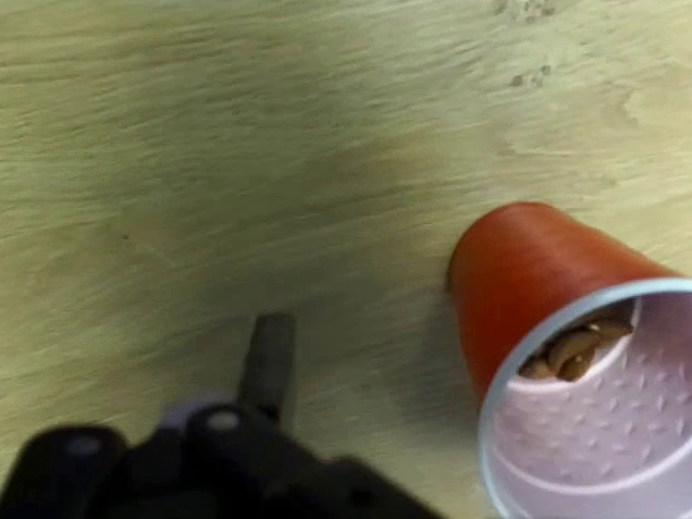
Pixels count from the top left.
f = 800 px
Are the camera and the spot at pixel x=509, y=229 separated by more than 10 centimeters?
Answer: Yes.
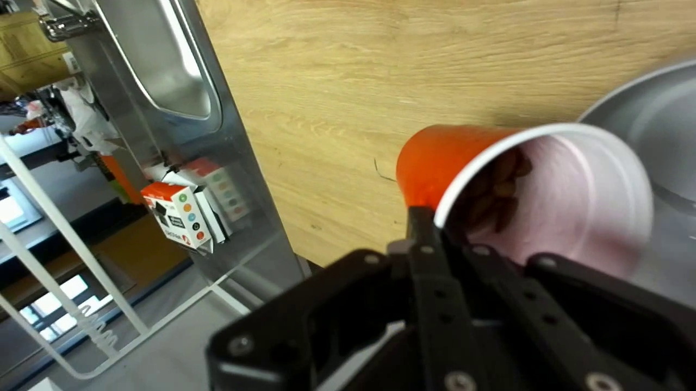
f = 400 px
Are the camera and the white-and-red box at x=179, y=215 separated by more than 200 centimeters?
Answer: No.
